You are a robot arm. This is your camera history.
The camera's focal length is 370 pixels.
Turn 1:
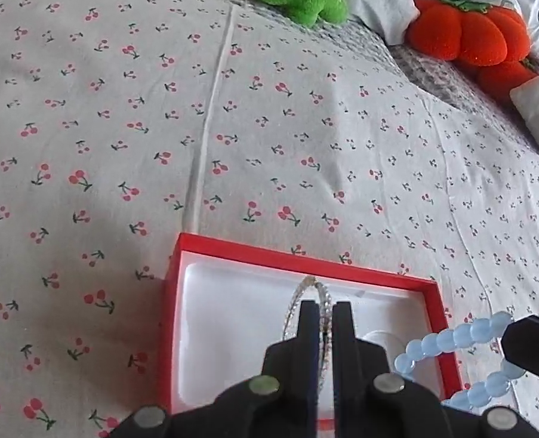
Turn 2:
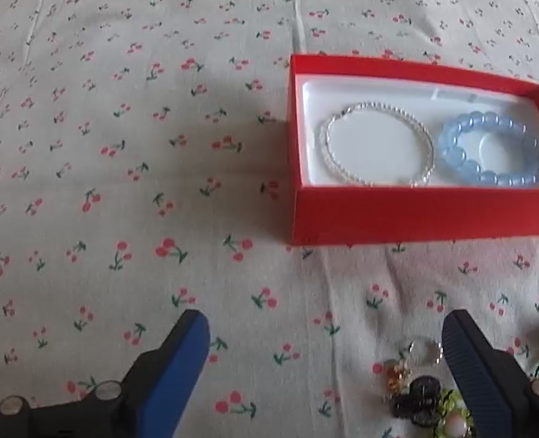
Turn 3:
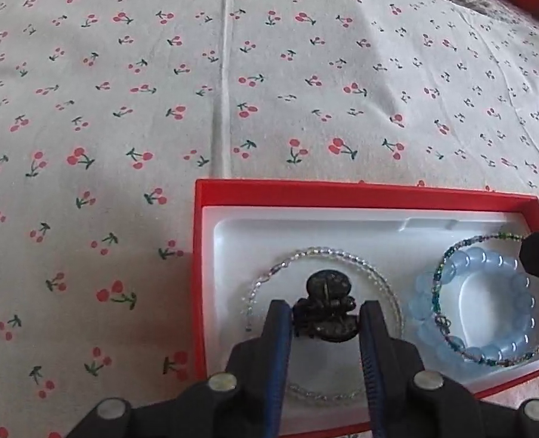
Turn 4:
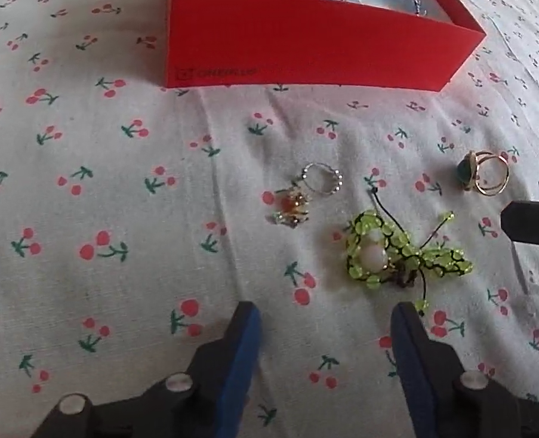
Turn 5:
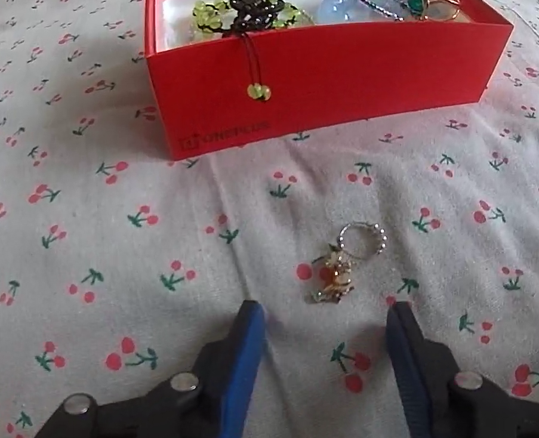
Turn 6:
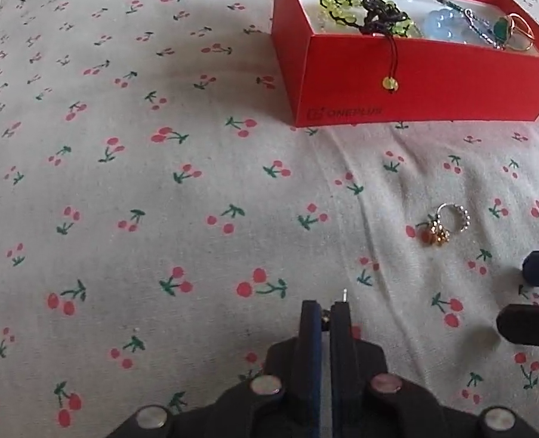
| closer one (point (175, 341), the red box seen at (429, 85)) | point (175, 341) |
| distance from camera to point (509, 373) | 11.6 centimetres |
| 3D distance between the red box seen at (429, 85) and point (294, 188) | 9.0 centimetres |
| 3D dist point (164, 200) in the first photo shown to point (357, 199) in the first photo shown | 17.7 centimetres |
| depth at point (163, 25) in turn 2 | 29.8 centimetres |
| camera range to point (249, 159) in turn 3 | 20.8 centimetres |
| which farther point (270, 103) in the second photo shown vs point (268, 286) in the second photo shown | point (270, 103) in the second photo shown |
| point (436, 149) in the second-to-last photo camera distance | 15.7 centimetres |
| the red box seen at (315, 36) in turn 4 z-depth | 16.1 centimetres |
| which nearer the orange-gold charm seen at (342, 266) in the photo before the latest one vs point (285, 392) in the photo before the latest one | point (285, 392) in the photo before the latest one |
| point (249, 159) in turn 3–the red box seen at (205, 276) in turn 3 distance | 9.9 centimetres |
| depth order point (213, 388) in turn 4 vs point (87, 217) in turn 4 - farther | point (87, 217) in turn 4 |
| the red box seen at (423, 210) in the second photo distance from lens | 16.4 centimetres |
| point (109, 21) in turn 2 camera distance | 30.3 centimetres |
